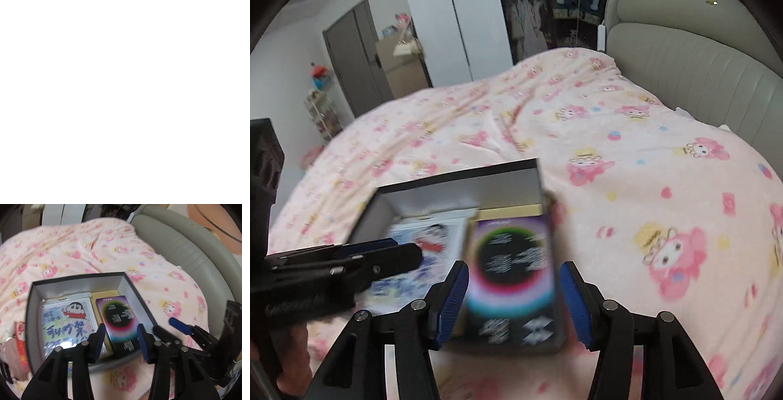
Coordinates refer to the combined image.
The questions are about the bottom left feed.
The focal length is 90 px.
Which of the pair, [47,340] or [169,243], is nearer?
[47,340]

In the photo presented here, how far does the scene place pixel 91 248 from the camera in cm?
45.2

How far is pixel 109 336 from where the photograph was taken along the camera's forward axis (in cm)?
22.9

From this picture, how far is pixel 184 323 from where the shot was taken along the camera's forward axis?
14.9 cm

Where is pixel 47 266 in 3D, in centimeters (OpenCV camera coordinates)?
(-32.9, -16.5, 30.1)

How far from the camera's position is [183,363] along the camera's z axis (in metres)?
0.043

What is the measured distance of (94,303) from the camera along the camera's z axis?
0.288 m

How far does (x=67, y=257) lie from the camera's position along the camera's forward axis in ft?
1.205

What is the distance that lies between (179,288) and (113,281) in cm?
28.4

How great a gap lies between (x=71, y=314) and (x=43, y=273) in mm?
252

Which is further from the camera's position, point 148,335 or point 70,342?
point 70,342

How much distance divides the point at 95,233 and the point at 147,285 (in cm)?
62.0

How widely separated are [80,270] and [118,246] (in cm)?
30.0

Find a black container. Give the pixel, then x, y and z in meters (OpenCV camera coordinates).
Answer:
[75,279], at (-0.125, -0.067, 0.237)

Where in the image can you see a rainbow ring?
(121, 321)

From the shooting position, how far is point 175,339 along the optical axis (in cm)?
10.4

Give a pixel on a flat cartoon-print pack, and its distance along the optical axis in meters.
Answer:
(68, 321), 0.211 meters

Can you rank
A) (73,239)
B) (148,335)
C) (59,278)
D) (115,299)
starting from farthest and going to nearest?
(73,239), (115,299), (59,278), (148,335)

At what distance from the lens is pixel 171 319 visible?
0.562 ft

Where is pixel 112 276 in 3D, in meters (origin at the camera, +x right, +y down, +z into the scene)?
(-0.024, -0.086, 0.294)

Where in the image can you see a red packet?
(21, 339)
